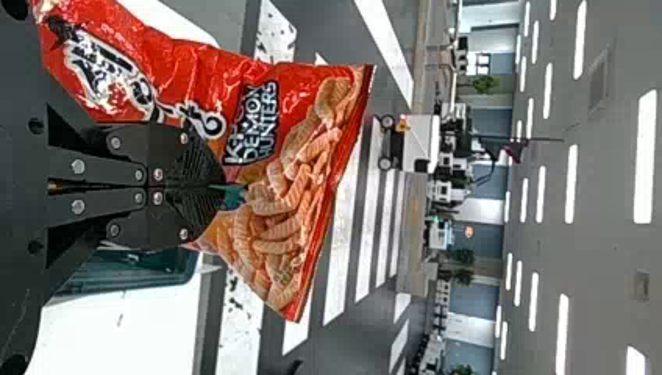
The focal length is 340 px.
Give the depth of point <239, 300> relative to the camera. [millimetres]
1911 millimetres
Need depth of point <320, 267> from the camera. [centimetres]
296.7 centimetres
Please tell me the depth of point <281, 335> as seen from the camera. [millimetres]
2406 millimetres
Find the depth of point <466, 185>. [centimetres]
959.4 centimetres
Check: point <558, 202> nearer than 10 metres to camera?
Yes
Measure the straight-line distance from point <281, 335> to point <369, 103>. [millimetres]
2654 millimetres
